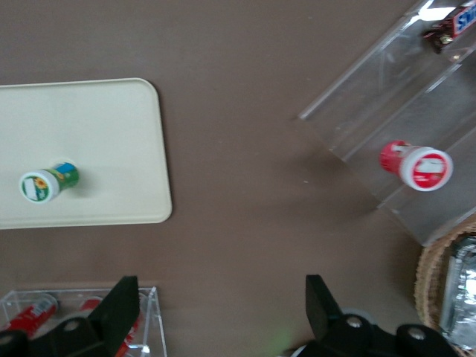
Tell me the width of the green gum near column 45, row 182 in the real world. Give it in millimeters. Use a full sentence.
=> A gripper closing on the green gum near column 45, row 182 needs an opening of about 51 mm.
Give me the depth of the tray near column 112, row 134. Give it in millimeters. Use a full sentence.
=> The z-distance from the camera to the tray near column 112, row 134 is 516 mm.
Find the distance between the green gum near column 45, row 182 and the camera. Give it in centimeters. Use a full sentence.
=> Seen from the camera, the green gum near column 45, row 182 lies at a depth of 45.8 cm.
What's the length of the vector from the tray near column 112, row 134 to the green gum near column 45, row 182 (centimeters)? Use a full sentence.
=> The 3D distance between the tray near column 112, row 134 and the green gum near column 45, row 182 comes to 13.3 cm.
